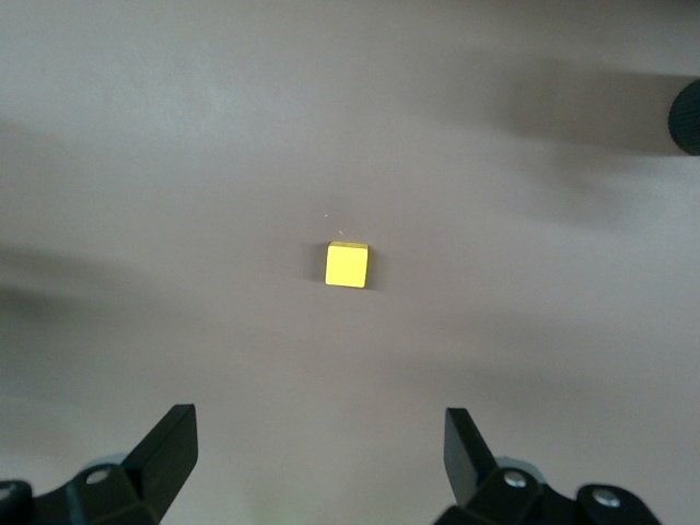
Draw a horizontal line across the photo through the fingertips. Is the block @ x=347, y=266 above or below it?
In the photo, the block @ x=347, y=266 is above the fingertips.

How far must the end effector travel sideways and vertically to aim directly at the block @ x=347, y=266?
Translate 0.7 cm to the right and 1.5 cm up.

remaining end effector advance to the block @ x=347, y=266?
36.9 cm or so.

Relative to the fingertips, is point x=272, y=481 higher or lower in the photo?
In the photo, point x=272, y=481 appears lower than the fingertips.

